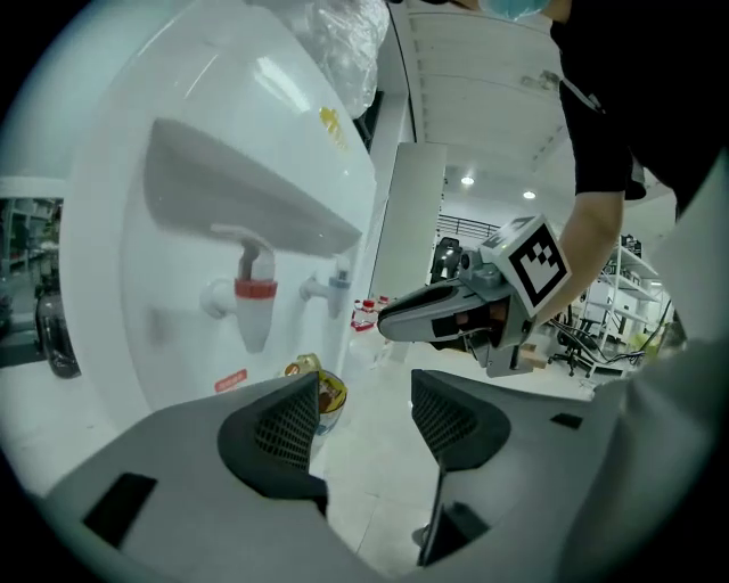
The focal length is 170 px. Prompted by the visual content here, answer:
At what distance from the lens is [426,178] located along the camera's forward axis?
4.227 ft

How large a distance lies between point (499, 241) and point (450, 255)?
3144 millimetres

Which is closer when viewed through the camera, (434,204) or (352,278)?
(352,278)

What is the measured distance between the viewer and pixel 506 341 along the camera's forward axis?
0.126 metres

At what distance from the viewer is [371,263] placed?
145.2 cm

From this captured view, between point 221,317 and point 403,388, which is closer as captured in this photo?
point 221,317

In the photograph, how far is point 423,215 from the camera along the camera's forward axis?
1.321m

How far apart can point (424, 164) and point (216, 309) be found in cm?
174.7

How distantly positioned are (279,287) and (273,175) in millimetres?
118

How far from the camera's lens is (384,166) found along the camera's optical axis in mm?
1377

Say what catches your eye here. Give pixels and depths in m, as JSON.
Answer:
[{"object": "cup", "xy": [327, 399], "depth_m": 0.187}]

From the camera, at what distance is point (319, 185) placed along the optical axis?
144mm

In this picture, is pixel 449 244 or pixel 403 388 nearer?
pixel 403 388

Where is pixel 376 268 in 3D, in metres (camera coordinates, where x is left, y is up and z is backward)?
(-0.097, 0.181, -1.461)

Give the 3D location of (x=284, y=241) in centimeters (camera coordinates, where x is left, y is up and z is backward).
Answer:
(8.6, 5.0, -16.9)

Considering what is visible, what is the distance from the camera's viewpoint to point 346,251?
0.913 ft

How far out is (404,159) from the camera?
1333 millimetres

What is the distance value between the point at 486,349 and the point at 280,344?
0.242 m
